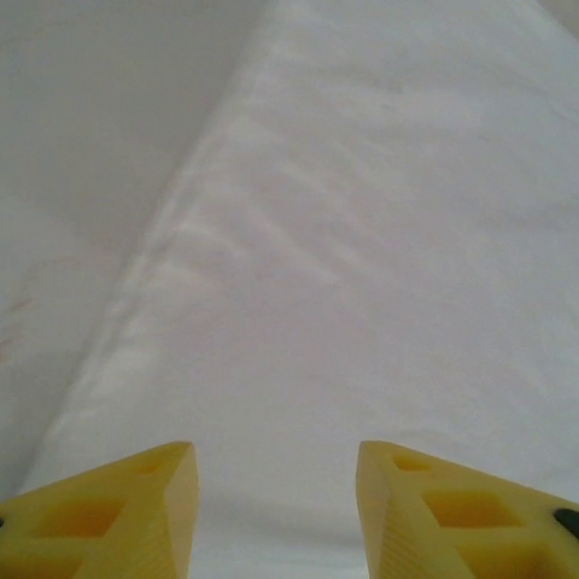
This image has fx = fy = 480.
the t-shirt at <402, 241> separation from fingertips: 212 mm
